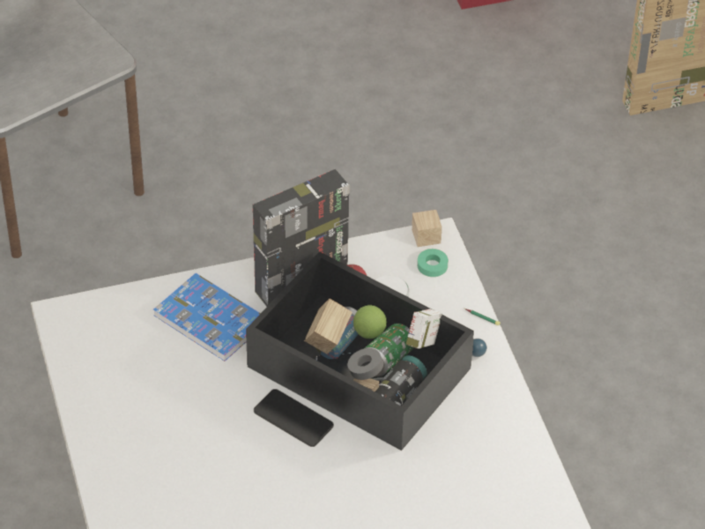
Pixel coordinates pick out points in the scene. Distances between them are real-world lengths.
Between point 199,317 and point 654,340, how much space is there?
1.437 m

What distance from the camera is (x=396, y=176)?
5820 mm

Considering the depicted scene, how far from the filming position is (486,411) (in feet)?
14.317

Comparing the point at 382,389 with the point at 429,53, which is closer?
the point at 382,389

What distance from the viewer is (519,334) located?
214.46 inches

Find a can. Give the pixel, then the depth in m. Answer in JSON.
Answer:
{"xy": [391, 346], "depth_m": 4.361}

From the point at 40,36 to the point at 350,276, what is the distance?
143.2 centimetres

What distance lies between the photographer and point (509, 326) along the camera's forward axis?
17.929ft

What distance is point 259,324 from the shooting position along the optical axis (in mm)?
4361

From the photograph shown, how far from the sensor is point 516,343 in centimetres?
542.7

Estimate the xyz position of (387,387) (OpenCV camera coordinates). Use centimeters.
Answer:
(7.0, 24.6, 431.4)

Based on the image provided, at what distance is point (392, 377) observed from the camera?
14.215 feet

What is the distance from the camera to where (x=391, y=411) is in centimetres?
422.3

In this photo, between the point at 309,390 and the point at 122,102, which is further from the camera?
the point at 122,102

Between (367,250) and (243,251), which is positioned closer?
(367,250)

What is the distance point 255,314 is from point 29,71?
4.040 ft

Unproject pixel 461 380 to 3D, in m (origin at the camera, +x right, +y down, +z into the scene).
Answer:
(0.223, 0.237, 4.418)

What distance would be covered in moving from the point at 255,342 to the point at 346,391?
0.224 m
